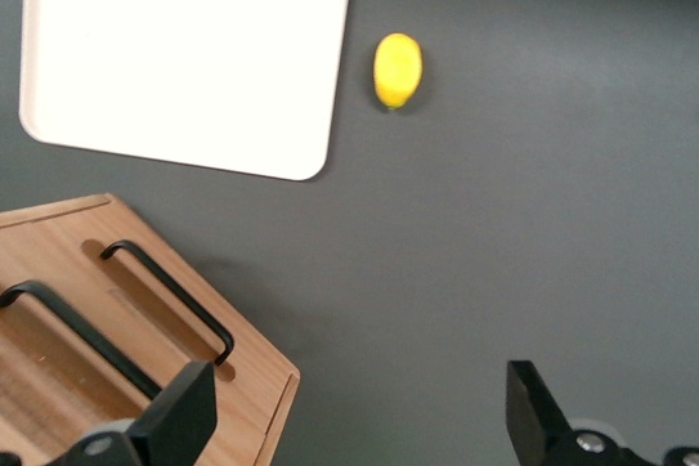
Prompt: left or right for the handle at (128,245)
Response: Left for the handle at (128,245).

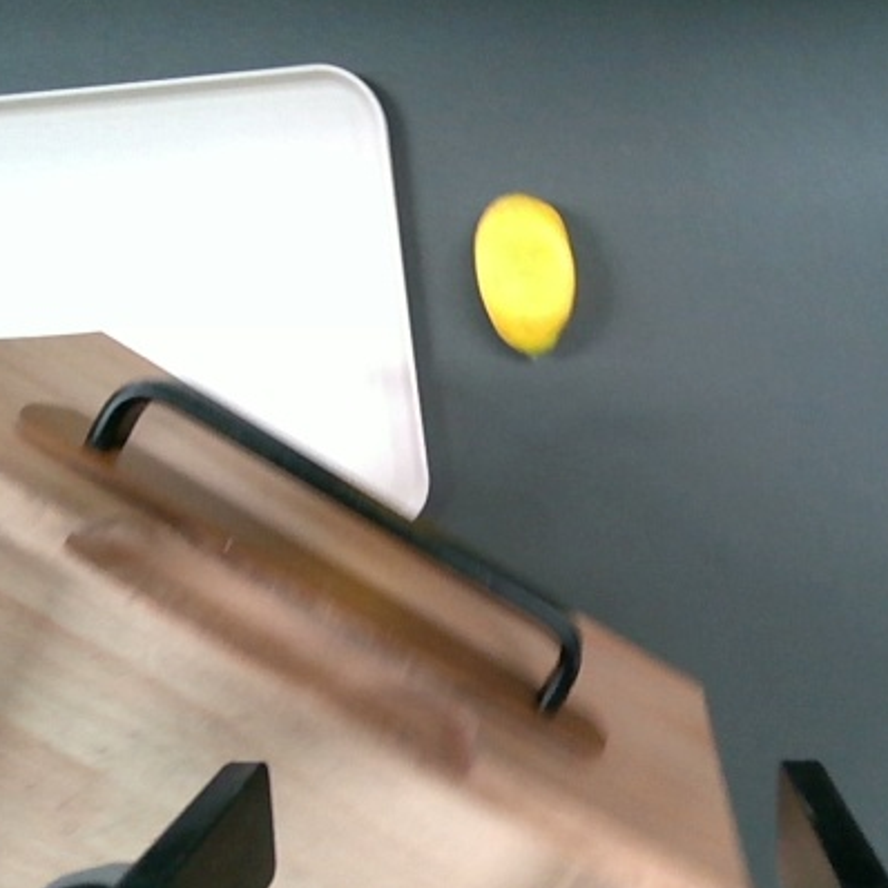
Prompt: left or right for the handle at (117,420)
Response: Left for the handle at (117,420).

